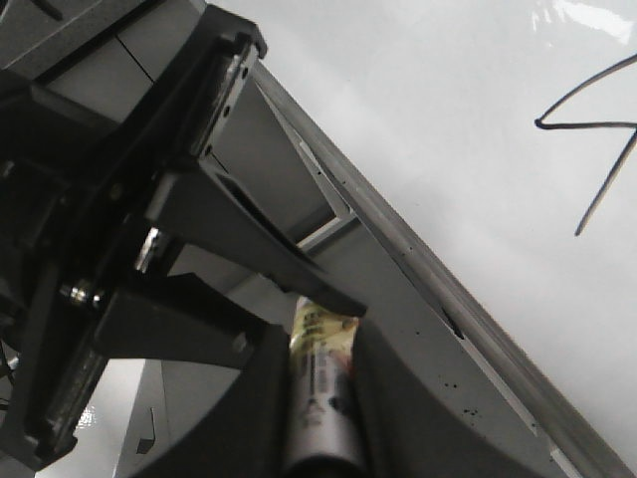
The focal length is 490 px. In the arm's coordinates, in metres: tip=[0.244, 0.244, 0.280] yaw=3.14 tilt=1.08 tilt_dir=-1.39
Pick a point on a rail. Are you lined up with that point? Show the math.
Rail: pixel (398, 249)
Where the gripper would land if it went straight down: (325, 361)
Gap right in the picture ≈ 0.000 m
Gap up in the picture ≈ 0.144 m
Picture right, in the arm's axes = (cos(yaw), sin(yaw)) = (cos(3.14), sin(3.14)) = (-1.000, 0.002)
Picture up, in the arm's axes = (-sin(yaw), cos(yaw)) = (-0.002, -1.000)
Move = gap right · picture right + gap up · picture up = 0.000 · (-1.000, 0.002) + 0.144 · (-0.002, -1.000) = (0.000, -0.144) m
Target = tip + move = (0.244, 0.244) + (0.000, -0.144) = (0.244, 0.100) m
Length of the move = √(0.000² + (-0.144)²) = 0.144 m
Lined up (within 0.02 m)? 0.144 ≥ 0.02, so no
